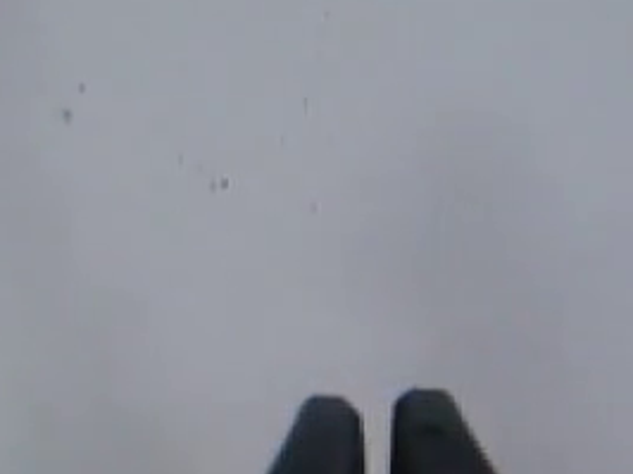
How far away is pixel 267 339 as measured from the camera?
2.582ft

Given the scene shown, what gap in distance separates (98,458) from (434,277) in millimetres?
305

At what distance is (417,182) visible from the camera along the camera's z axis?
2.306 feet

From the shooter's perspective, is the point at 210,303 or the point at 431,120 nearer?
the point at 431,120

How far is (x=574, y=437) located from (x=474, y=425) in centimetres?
6.6

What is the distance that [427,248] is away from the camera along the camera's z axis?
722 millimetres

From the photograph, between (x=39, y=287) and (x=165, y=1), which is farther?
(x=39, y=287)

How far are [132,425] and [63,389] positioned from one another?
0.055 meters

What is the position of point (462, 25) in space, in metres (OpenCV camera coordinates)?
(0.081, -0.118, 0.644)

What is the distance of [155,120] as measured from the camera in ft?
2.399

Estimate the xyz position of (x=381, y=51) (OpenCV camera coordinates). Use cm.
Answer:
(3.8, -10.7, 66.7)

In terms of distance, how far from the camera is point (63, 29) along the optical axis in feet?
2.370

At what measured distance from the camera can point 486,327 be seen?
2.397ft

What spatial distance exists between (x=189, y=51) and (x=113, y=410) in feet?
0.936

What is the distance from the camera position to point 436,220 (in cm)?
71.1

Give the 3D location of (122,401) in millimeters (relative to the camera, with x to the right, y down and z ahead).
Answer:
(-136, 115, 845)

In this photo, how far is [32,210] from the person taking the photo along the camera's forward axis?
789 mm

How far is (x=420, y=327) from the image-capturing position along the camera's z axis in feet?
2.452

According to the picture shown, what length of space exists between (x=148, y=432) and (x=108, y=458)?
0.045 metres

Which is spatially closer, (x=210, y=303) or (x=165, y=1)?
(x=165, y=1)

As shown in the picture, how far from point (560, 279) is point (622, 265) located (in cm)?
3.9
